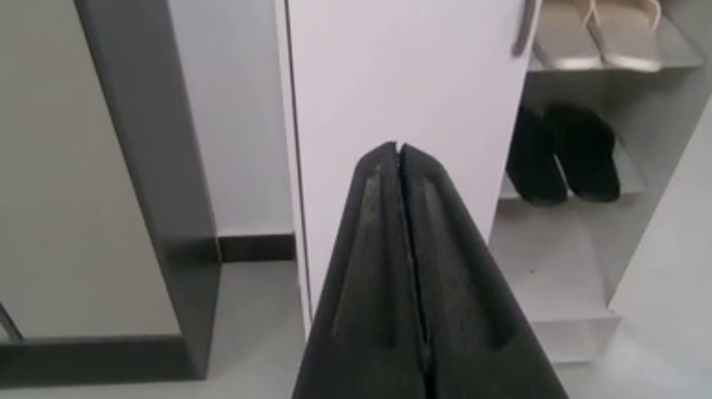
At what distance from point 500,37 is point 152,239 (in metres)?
0.493

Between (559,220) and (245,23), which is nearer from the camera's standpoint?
(245,23)

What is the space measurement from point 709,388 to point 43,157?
3.587 feet

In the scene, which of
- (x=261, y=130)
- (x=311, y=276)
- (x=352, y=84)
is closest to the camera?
(x=352, y=84)

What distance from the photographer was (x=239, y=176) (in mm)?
1102

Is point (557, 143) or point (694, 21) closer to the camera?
point (694, 21)

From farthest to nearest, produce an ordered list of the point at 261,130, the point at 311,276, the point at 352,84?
1. the point at 261,130
2. the point at 311,276
3. the point at 352,84

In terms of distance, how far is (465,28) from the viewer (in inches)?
23.89

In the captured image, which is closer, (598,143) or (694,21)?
(694,21)

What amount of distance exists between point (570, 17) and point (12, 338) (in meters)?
0.919

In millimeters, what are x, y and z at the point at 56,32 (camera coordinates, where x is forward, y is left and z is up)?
(579, 286, 160)

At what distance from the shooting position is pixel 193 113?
0.995 m

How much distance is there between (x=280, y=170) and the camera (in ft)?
3.578

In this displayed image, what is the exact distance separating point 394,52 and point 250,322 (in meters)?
0.674

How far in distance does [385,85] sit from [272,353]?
0.622 m

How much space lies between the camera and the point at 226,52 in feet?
3.027

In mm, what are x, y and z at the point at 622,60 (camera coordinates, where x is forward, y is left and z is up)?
(711, -305, 162)

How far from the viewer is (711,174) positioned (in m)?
0.748

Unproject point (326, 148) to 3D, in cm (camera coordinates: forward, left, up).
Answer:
(70.1, 3.5, 5.9)

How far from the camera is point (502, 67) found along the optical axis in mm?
643

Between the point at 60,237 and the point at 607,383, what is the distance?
0.901 metres

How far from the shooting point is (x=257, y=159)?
3.527 feet

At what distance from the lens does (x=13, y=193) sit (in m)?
0.722
